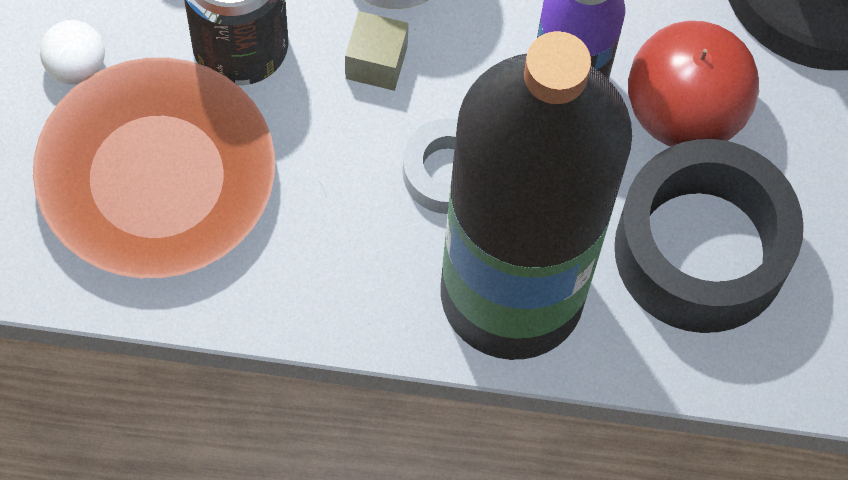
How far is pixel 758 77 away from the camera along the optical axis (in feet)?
4.09

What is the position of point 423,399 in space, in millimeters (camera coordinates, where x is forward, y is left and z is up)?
(1855, 0, -145)

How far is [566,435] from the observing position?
184.6 centimetres

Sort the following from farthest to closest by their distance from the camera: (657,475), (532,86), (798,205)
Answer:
(657,475) → (798,205) → (532,86)

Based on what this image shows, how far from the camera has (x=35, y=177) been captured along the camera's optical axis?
1.24m

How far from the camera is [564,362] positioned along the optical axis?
1.22 m

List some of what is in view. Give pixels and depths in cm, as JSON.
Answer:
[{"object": "cube", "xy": [376, 50], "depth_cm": 126.1}, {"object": "bottle", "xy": [531, 197], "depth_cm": 100.3}]

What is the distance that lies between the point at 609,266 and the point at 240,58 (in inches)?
10.15

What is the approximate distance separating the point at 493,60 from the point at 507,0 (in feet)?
0.14

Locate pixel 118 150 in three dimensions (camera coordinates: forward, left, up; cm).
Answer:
(126.3, 18.9, 5.5)

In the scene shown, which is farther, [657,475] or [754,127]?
[657,475]

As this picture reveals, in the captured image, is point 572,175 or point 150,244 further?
point 150,244

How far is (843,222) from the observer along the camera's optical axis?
1263 millimetres

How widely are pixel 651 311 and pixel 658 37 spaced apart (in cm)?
16.6

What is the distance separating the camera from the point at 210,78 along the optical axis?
1.27 meters

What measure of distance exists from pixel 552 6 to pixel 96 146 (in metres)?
0.30

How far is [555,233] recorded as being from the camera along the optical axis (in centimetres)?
103.6

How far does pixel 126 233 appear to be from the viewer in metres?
1.24
